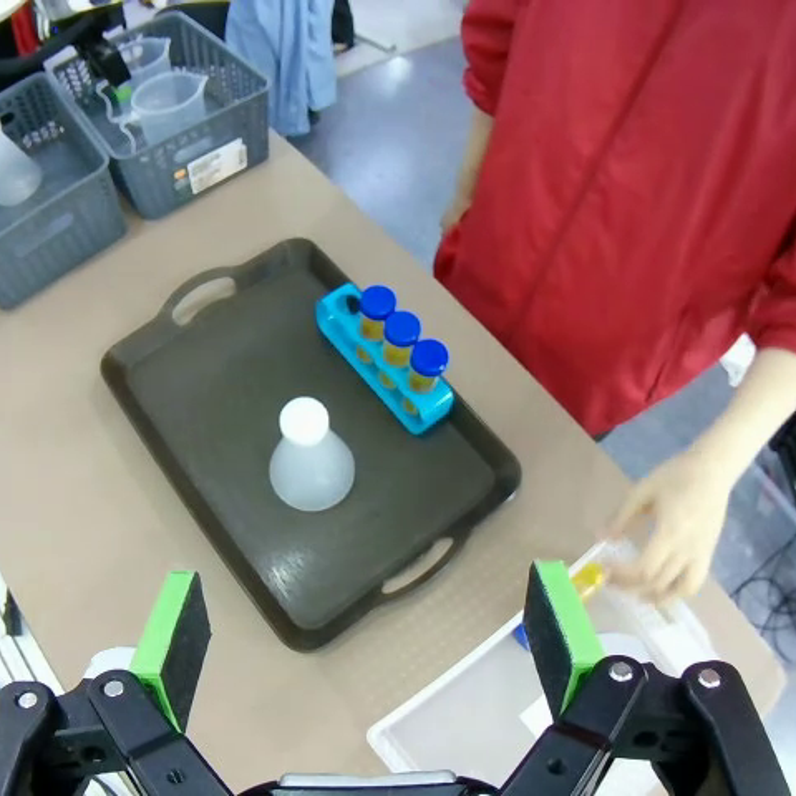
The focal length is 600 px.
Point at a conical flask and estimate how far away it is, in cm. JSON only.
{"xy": [309, 461], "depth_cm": 51.2}
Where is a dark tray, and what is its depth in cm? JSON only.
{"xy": [206, 380], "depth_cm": 63.9}
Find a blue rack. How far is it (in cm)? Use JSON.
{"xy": [387, 372], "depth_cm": 58.6}
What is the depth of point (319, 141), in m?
2.082
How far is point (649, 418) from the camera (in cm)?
165.8
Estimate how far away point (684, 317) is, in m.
0.545
